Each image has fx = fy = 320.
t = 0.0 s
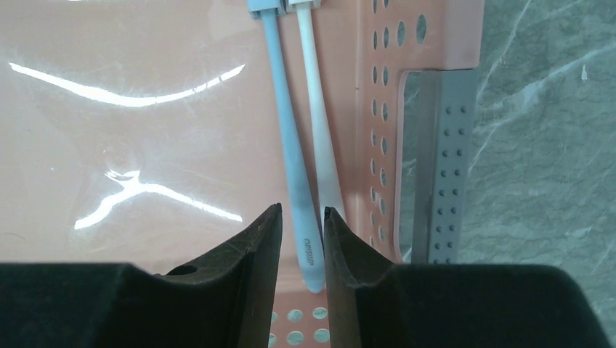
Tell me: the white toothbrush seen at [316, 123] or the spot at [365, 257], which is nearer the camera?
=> spot at [365, 257]
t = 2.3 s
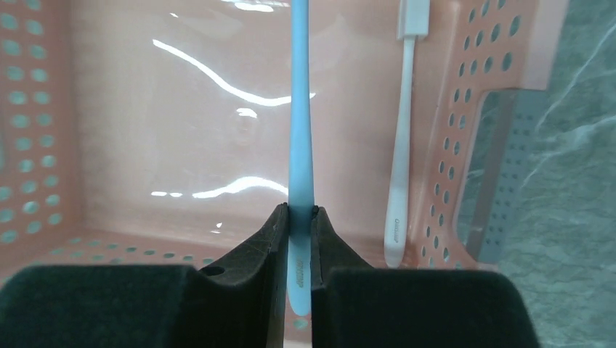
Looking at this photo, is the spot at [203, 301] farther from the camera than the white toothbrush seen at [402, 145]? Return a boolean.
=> false
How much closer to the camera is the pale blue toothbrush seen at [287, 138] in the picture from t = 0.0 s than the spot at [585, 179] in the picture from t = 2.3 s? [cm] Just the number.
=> 4.7
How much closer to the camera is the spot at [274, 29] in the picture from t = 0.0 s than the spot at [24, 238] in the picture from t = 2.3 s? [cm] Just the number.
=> 6.0
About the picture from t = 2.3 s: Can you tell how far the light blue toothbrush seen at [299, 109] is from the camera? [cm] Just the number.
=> 12.8
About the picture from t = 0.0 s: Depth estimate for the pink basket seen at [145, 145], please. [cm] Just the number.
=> 16.9
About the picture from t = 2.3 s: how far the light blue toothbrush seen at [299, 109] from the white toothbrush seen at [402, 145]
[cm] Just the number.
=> 10.6
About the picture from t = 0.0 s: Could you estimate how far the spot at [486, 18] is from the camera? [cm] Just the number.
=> 15.9
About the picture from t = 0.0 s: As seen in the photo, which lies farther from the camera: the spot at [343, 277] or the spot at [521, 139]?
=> spot at [521, 139]
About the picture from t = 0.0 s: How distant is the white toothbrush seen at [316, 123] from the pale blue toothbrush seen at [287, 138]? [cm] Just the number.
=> 1.7
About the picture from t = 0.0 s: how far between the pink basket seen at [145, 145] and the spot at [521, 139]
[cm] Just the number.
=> 21.2
